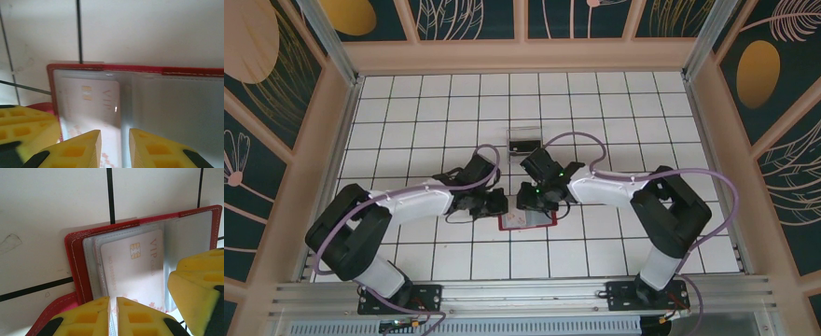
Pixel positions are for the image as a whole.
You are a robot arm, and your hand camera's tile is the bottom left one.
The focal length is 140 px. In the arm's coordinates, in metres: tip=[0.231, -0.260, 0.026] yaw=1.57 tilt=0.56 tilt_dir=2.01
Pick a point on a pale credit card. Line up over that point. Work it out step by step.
Pale credit card: at (136, 269)
Spot straight below the gripper: (108, 298)
Error right in the image ≈ 0.024 m
Error up in the image ≈ 0.018 m
Image right, in the arm's axes = (cos(yaw), sin(yaw)) = (cos(1.57), sin(1.57)) = (0.001, 1.000)
Image up, in the arm's axes = (-sin(yaw), cos(yaw)) = (-1.000, 0.001)
Move = error right · image right + error up · image up = 0.024 · (0.001, 1.000) + 0.018 · (-1.000, 0.001) = (-0.018, 0.024) m
Goal = tip + move = (0.231, -0.260) + (-0.018, 0.024) = (0.213, -0.236) m
Length of the move = √((-0.018)² + 0.024²) = 0.030 m
Already lined up (within 0.02 m)? 0.030 ≥ 0.02, so no
